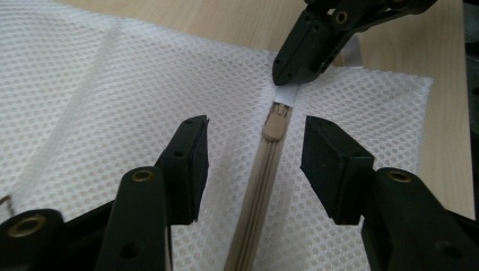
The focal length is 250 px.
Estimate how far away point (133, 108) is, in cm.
13.9
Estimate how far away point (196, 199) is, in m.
0.076
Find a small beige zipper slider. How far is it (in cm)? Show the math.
Location: (275, 125)
Edges: (267, 119), (285, 126)
Size in the image = √((285 - 267)² + (126 - 119)²) = 19 px
Physical size ≈ 1.1 cm
Depth = focal length · physical size / size in the image = 250 · 1.1 / 19 = 14.5 cm
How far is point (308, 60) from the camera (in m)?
0.122
